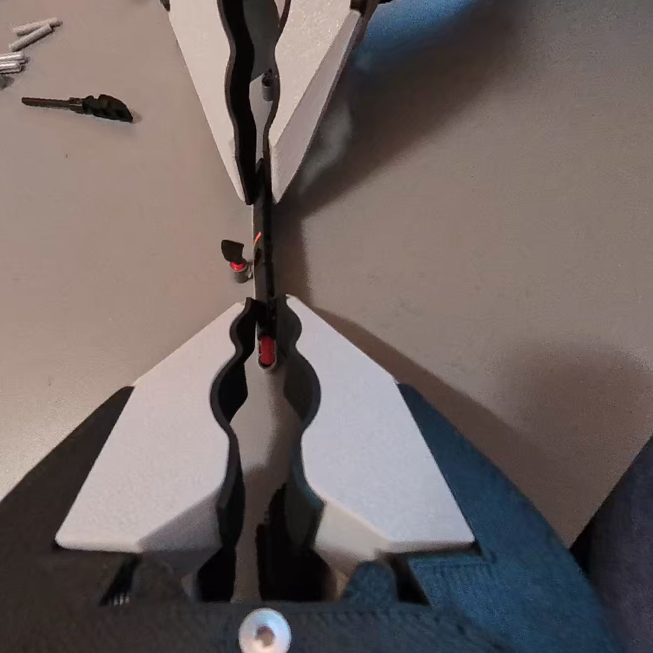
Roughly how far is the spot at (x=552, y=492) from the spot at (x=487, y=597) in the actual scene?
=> 11.5 cm.
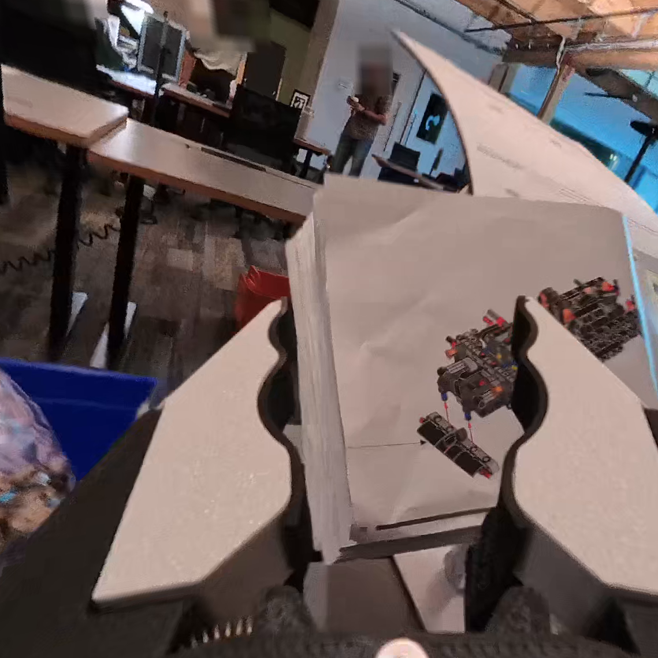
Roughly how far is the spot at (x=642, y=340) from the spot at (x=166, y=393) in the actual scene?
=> 171.0 cm.
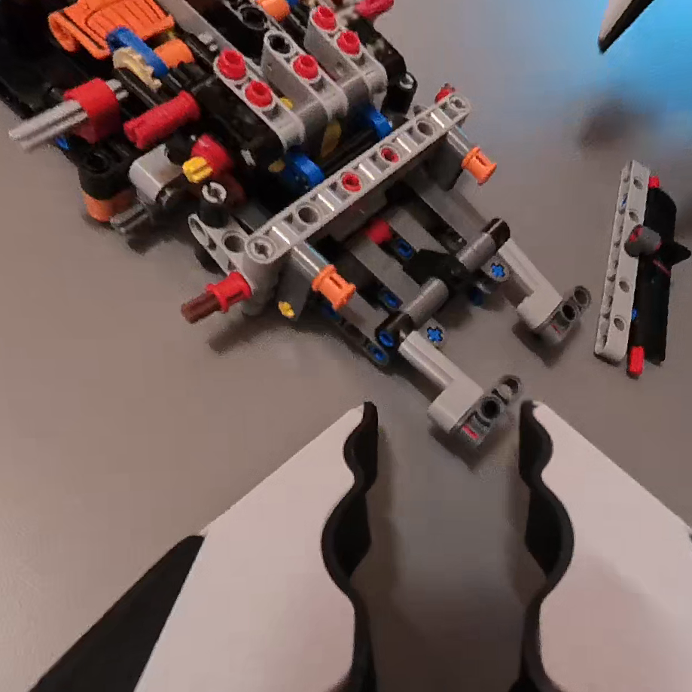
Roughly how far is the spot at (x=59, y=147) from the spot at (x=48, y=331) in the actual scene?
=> 4.9 cm.
